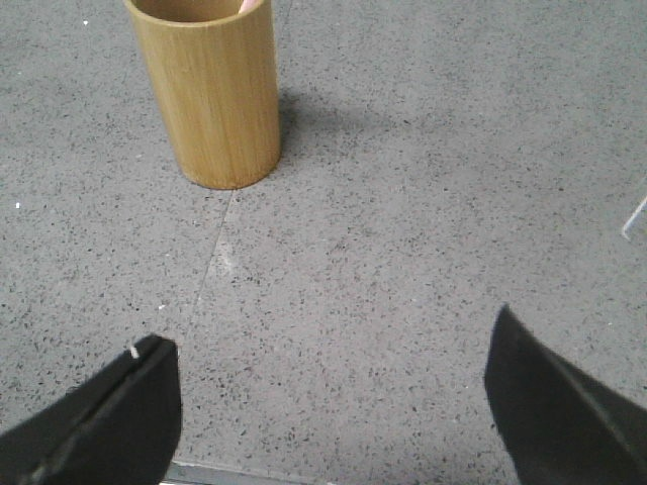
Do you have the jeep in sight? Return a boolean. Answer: false
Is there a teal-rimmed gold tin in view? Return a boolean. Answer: false
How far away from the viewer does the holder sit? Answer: 12.0 inches
